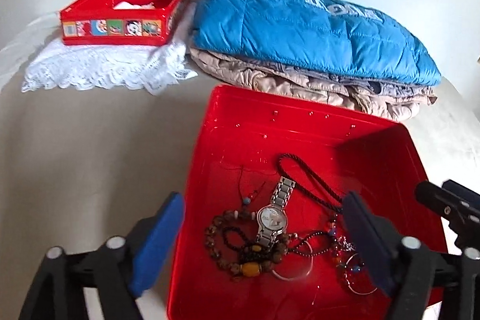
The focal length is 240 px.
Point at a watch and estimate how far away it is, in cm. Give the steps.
Pixel: (272, 218)
Edges: (260, 209), (286, 214)
Apparent size = √((286 - 260)² + (214 - 209)²) = 26 px
Actual size ≈ 2.5 cm
Distance from the camera = focal length · actual size / apparent size = 240 · 2.5 / 26 = 23.1 cm
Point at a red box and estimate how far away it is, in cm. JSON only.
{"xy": [90, 21], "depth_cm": 29.6}
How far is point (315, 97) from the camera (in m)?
0.36
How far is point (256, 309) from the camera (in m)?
0.17
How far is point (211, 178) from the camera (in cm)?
24.8
